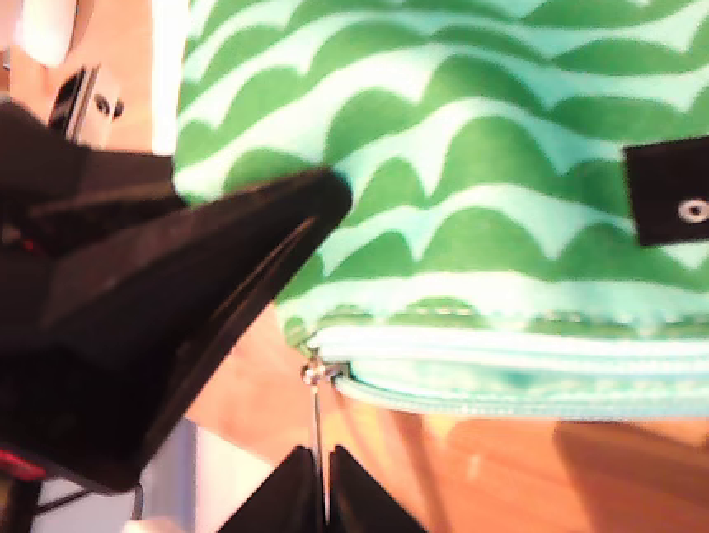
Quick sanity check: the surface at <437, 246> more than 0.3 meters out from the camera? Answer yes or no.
no

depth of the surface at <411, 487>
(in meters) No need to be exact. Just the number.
0.24

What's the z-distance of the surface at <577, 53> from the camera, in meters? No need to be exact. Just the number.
0.15

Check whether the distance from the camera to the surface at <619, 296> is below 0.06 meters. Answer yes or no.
no

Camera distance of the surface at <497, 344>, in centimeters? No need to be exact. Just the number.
13

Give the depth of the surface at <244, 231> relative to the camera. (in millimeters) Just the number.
145

